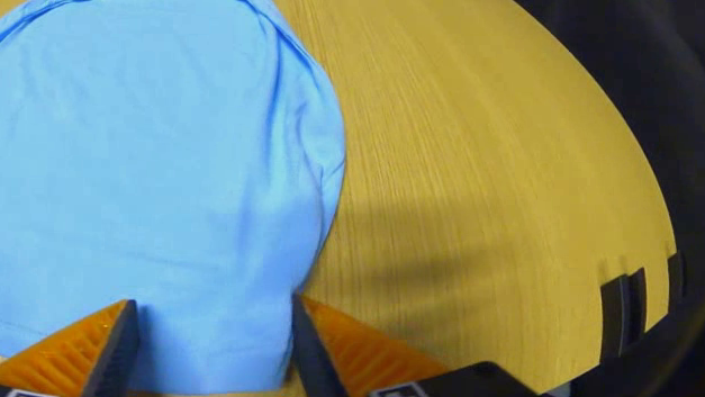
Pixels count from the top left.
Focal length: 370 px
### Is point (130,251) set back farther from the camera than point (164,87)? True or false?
False.

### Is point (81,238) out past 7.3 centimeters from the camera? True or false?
True.

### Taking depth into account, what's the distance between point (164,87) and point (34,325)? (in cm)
About 18.8 centimeters apart.

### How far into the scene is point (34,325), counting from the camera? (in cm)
Somewhere near 10.4 centimeters.

